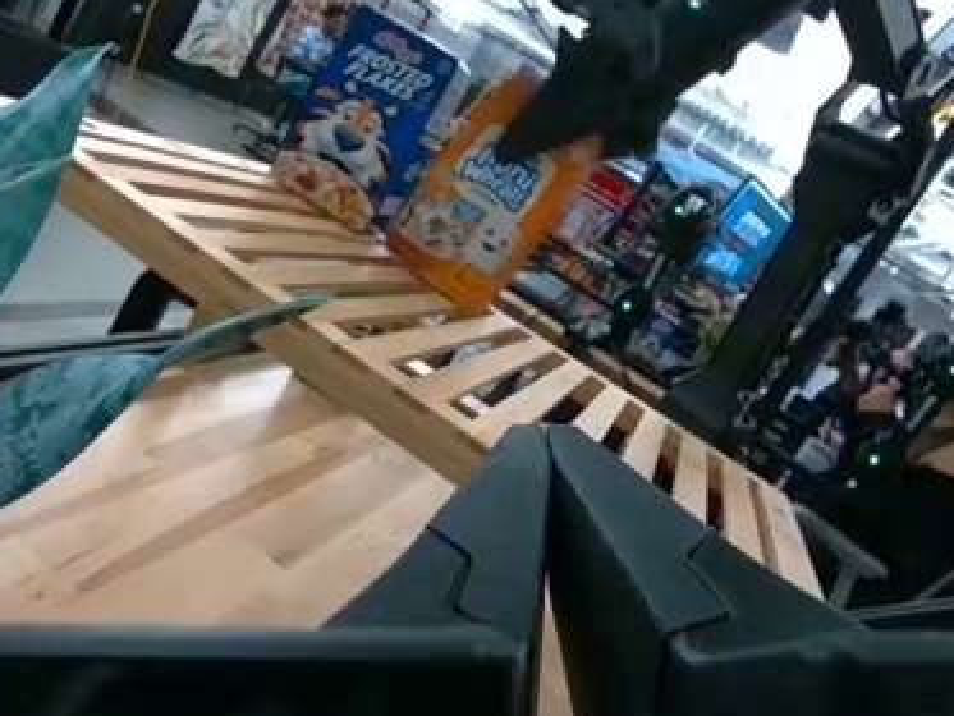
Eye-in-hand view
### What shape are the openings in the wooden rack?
They are long, narrow rectangles.

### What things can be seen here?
Cereal boxes, slatted wooden rack, wooden tabletop, green leaves, black robot arm, black gripper

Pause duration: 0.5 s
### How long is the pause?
0.5 s

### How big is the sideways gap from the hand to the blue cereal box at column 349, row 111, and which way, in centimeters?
Left 8.9 centimeters

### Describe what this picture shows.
A wrist camera view looks past a closed black gripper at a slatted wooden rack holding cereal boxes, with another black robot arm reaching toward one of them in a busy indoor space.

